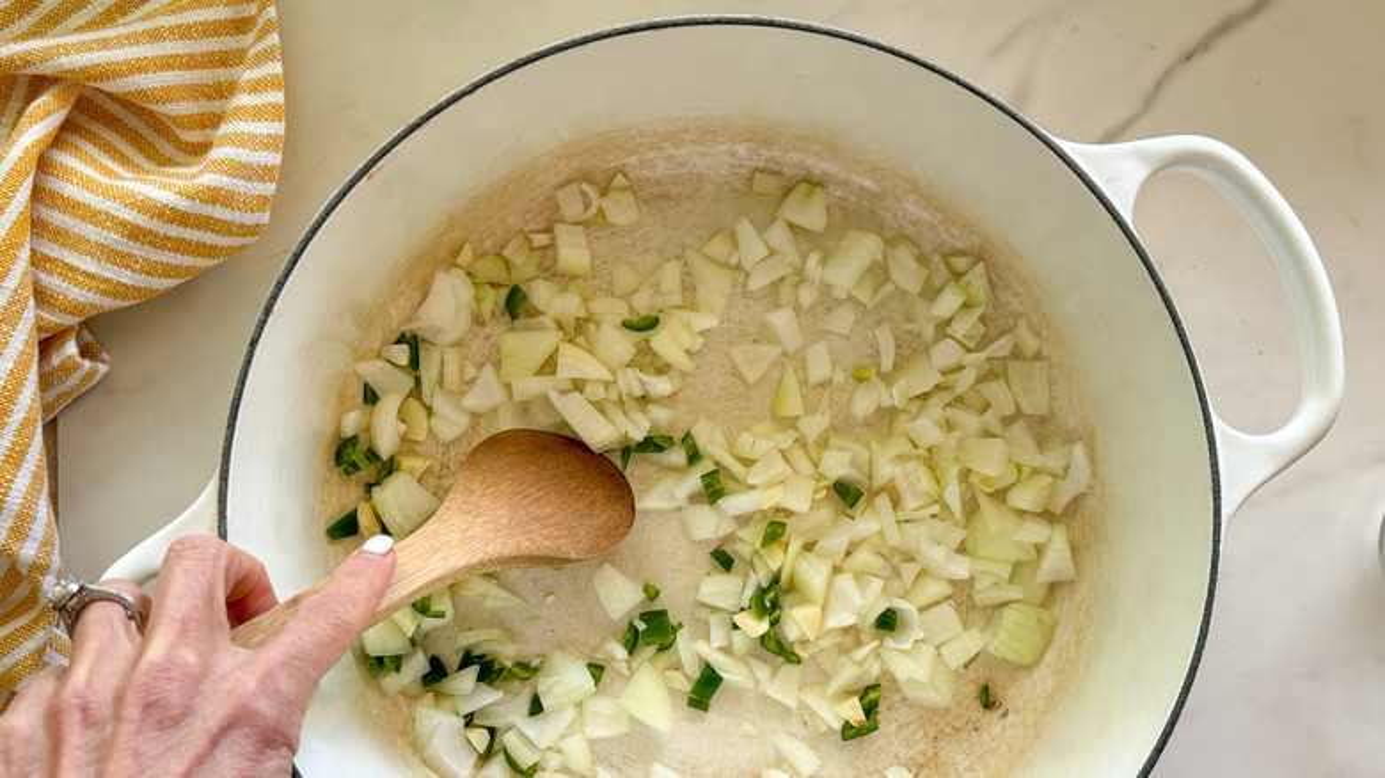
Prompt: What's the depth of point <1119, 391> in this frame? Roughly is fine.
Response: approx. 49 centimeters

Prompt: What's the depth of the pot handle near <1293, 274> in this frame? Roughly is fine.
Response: approx. 44 centimeters

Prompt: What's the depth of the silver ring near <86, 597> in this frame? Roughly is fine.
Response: approx. 40 centimeters

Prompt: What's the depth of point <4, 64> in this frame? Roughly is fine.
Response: approx. 46 centimeters

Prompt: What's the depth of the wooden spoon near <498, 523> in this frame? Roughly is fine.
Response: approx. 48 centimeters

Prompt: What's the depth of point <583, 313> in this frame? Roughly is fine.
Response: approx. 51 centimeters

